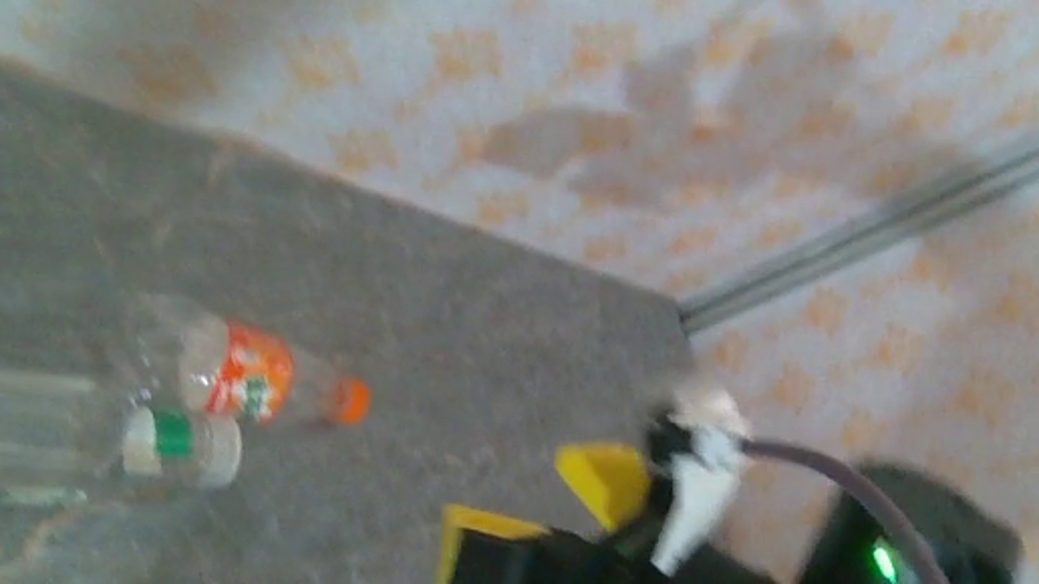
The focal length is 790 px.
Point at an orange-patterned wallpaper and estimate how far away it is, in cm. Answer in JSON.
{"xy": [651, 83], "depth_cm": 58.4}
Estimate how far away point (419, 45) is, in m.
0.51
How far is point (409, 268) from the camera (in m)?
0.65
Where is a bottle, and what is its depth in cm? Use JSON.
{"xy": [220, 367], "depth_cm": 43.6}
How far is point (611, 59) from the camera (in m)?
0.55
